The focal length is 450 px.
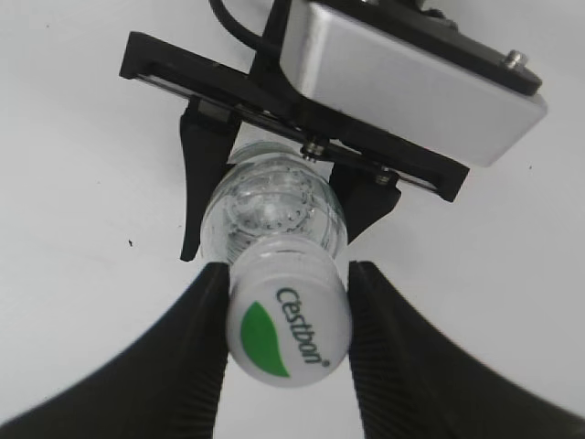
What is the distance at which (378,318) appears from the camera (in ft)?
0.292

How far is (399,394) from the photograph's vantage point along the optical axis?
7.3 centimetres

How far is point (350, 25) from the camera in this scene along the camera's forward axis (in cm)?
10.8

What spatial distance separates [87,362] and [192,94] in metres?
0.192

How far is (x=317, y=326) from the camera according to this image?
106 mm

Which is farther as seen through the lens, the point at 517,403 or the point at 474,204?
the point at 474,204

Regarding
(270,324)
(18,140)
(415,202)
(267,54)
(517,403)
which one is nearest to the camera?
(517,403)

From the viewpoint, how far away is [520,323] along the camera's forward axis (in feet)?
1.087

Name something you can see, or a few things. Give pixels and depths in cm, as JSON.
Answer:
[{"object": "white cap", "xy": [288, 324], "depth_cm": 10.6}]

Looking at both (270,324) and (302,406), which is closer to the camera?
(270,324)

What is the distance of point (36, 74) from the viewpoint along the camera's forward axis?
0.813ft

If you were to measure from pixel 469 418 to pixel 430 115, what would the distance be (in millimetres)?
81

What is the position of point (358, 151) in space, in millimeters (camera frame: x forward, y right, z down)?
(198, 28, -23)

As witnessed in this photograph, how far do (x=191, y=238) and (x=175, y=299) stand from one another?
9.7cm

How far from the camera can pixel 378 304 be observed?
0.094m

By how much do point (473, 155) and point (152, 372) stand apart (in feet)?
0.330

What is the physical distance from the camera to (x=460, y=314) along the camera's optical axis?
0.321 metres

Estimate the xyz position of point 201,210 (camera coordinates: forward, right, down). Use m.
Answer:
(0.194, -0.040, 0.004)
